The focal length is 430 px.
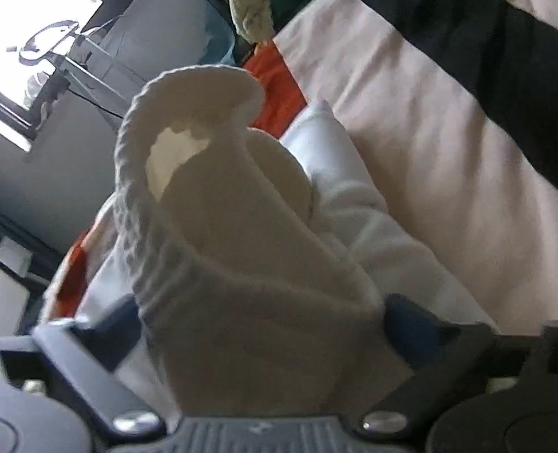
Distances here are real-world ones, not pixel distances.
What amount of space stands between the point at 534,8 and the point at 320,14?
0.286 meters

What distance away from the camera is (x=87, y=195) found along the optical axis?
1.840m

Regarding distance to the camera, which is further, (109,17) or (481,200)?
(109,17)

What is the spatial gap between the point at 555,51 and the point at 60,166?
1.939 m

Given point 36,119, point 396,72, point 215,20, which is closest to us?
point 396,72

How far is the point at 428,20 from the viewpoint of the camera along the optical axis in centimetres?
33.9

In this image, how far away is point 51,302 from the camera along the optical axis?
642 mm

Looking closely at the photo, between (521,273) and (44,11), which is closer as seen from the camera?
(521,273)

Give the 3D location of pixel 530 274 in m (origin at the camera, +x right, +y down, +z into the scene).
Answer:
(0.122, 0.025, 0.180)

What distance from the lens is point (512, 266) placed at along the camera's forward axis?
0.191 m

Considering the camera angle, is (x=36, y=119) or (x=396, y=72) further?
(x=36, y=119)

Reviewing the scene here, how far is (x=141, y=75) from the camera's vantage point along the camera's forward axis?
5.089 ft

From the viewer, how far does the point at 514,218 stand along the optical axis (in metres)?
0.202

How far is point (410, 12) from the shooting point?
361mm

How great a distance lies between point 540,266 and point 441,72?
0.609 feet

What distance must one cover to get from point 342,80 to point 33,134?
5.977 feet

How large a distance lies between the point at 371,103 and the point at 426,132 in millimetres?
78

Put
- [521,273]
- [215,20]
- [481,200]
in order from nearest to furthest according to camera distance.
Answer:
[521,273]
[481,200]
[215,20]

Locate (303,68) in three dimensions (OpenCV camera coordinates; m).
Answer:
(0.028, -0.178, 0.456)

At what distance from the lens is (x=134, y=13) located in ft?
4.694

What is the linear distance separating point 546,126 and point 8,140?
203.6 cm

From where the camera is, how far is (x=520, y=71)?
0.796ft

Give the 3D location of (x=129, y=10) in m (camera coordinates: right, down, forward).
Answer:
(-0.576, -0.833, 1.424)
